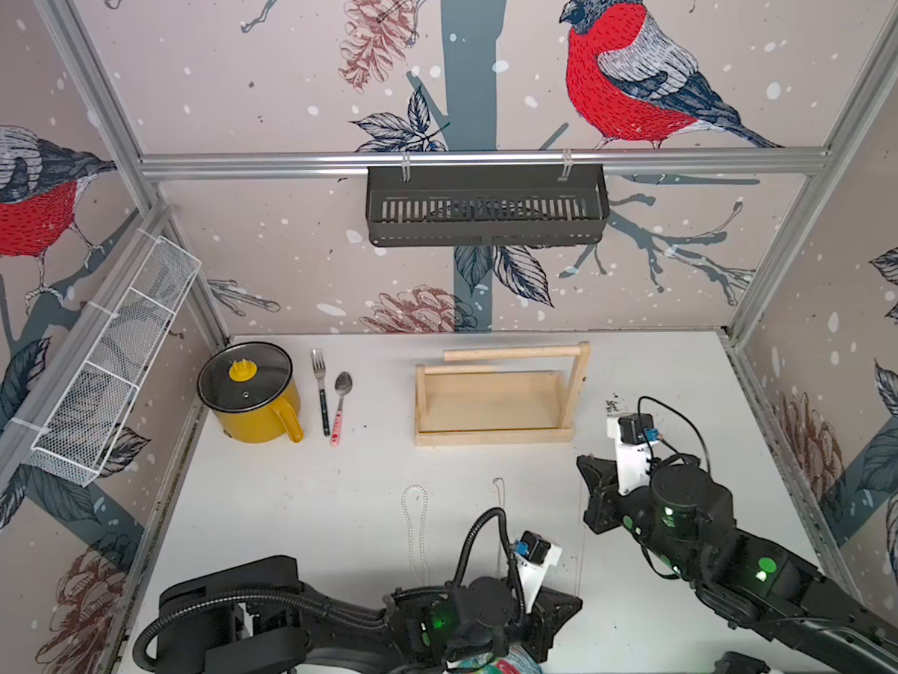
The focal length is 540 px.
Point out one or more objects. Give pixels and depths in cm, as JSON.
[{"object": "spoon with pink handle", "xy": [344, 382], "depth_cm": 113.0}, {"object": "fork with green handle", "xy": [317, 356], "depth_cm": 117.8}, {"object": "white wire mesh shelf", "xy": [74, 445], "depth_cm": 73.3}, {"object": "yellow pot with glass lid", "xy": [253, 391], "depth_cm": 97.6}]
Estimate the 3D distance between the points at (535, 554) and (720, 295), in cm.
83.0
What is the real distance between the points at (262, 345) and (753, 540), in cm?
86.6
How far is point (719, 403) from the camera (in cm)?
111.2
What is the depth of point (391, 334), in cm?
126.7
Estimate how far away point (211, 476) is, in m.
1.012
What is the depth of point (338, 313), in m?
1.226
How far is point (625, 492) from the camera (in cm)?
63.4
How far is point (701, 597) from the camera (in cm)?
53.1
